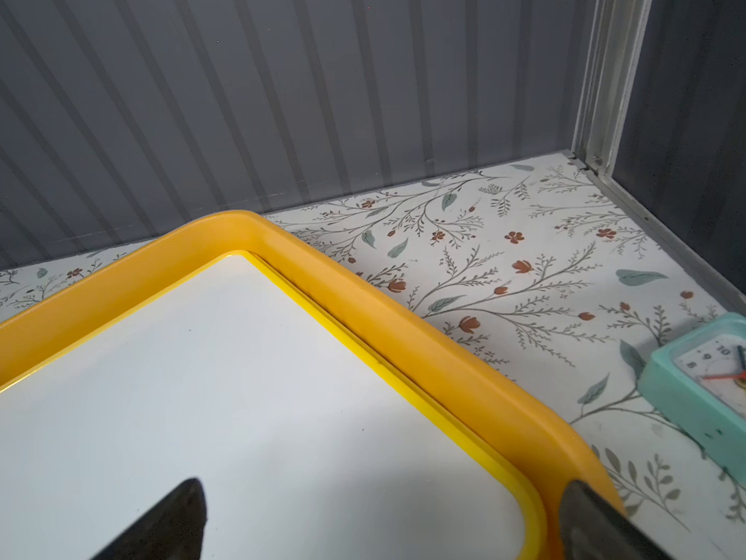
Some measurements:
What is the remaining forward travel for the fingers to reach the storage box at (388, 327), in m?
Around 0.097 meters forward.
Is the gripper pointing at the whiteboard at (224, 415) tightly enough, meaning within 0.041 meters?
No.
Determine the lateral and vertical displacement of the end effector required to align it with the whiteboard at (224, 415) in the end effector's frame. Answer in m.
Move 0.082 meters left and 0.042 meters down.
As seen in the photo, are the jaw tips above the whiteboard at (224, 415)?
No.
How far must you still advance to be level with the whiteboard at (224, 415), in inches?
Around 2.9 inches to go.
